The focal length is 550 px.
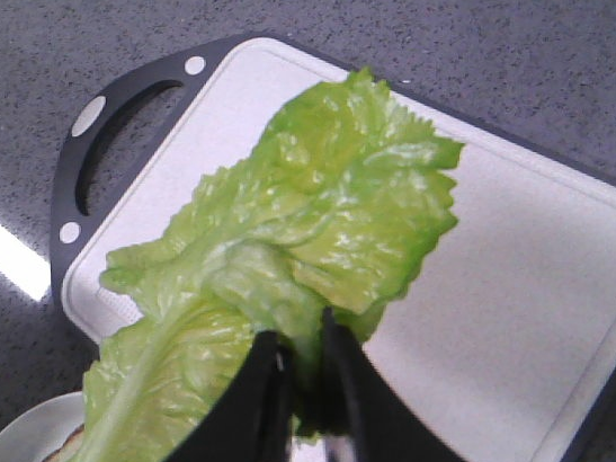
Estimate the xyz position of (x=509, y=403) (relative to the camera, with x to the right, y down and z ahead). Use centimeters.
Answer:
(9.8, 8.4, 27.5)

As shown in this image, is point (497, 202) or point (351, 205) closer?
point (351, 205)

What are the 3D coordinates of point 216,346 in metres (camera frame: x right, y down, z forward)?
(-0.021, 0.026, 0.127)

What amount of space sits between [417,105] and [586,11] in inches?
4.47

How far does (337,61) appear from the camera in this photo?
36.6 cm

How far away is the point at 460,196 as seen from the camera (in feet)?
1.03

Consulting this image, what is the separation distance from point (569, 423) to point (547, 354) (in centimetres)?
3.2

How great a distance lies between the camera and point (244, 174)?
0.474 ft

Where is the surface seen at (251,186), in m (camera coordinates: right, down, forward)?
(-0.014, -0.011, 0.141)

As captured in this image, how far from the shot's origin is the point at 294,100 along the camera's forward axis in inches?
5.77

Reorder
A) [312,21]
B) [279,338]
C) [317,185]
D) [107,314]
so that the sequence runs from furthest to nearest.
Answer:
[312,21] → [107,314] → [317,185] → [279,338]

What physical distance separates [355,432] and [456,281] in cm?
23.2

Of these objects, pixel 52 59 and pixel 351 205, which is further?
pixel 52 59

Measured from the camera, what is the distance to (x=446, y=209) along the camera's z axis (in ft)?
0.43

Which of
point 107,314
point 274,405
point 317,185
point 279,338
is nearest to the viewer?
point 274,405

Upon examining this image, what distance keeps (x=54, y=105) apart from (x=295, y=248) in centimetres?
36.6

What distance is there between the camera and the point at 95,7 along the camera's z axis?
0.45 m

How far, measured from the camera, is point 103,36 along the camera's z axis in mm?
435

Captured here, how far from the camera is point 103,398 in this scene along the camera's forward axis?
0.14 m

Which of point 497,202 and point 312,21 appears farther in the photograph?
point 312,21

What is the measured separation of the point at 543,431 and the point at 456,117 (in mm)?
174

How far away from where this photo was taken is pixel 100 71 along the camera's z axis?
0.42 meters

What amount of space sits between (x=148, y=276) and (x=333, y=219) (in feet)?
0.17
